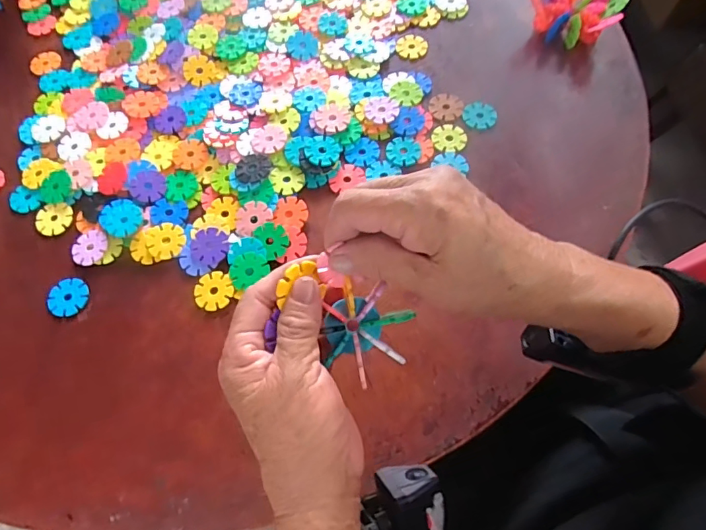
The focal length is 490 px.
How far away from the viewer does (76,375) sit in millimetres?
359

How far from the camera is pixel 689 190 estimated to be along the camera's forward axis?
2.693ft

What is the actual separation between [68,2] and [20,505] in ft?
1.688

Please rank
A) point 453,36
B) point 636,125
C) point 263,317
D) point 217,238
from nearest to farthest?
1. point 263,317
2. point 217,238
3. point 636,125
4. point 453,36

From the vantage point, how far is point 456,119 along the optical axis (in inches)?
17.80

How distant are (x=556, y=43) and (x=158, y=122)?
1.277ft

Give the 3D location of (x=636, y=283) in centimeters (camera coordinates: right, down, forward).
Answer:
(13.5, 0.9, 24.0)

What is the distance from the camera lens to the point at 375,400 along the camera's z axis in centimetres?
34.7

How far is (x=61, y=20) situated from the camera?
52.1 centimetres

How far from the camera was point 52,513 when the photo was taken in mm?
315

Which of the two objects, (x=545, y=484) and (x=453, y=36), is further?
(x=453, y=36)

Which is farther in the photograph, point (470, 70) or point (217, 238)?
point (470, 70)

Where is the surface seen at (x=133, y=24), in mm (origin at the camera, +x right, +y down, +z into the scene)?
(-233, -256, 508)

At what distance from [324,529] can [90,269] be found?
0.294 m

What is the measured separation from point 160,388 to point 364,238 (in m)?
0.210

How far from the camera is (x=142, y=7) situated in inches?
20.26

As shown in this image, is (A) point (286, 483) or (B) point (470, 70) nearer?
(A) point (286, 483)

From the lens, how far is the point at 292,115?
0.448m

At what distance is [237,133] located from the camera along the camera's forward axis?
43.9 centimetres

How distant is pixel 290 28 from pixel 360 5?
0.080 metres

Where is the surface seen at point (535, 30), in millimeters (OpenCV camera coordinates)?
(179, -230, 490)

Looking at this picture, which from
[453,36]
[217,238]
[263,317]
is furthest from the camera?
[453,36]

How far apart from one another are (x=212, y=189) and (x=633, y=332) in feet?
1.088
